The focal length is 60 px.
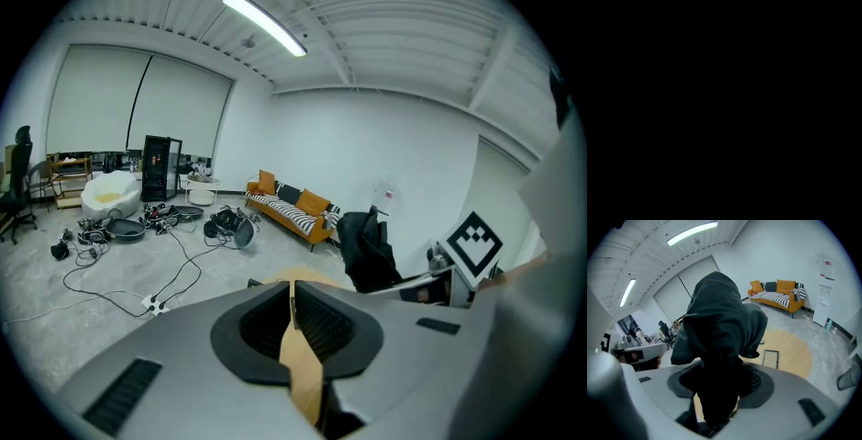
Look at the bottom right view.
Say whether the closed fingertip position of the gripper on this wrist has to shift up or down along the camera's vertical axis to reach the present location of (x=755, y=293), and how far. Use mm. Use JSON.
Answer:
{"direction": "up", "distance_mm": 1293}

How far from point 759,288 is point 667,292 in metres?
3.922

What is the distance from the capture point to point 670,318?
296.1cm

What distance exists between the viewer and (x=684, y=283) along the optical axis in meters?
2.288

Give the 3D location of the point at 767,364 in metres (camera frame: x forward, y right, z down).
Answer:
(0.356, 0.305, 0.228)

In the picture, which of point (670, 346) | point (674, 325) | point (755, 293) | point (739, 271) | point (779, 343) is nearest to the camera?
point (779, 343)

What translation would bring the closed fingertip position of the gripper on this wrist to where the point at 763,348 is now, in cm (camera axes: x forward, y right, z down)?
(35.0, 34.2, 9.3)

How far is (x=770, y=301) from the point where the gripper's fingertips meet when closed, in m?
1.903

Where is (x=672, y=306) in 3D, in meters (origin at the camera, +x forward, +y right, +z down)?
(2.665, -2.434, -1.204)

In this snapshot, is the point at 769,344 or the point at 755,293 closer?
the point at 769,344

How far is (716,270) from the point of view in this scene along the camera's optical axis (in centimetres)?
222.9

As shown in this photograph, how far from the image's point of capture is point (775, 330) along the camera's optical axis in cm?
51.8

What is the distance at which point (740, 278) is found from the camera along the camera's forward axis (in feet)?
7.648

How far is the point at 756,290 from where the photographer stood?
6.263ft

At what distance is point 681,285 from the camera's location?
228.6cm

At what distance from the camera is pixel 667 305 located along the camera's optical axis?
8.465 ft

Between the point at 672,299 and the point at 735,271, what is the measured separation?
10.268 ft

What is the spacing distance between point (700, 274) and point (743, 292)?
2.085m

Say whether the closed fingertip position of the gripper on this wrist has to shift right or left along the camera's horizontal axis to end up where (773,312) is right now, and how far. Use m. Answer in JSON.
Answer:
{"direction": "right", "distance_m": 1.314}

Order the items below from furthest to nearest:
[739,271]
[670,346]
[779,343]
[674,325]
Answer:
1. [674,325]
2. [670,346]
3. [739,271]
4. [779,343]

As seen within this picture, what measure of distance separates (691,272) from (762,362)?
140.65 inches

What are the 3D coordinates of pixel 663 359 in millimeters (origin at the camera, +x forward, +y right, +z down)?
(2081, -2475, 1220)

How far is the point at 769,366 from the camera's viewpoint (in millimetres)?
337

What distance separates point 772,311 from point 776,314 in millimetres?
168

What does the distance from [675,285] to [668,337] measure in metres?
2.298

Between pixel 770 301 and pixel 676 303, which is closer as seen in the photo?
pixel 770 301

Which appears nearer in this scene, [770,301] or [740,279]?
[770,301]
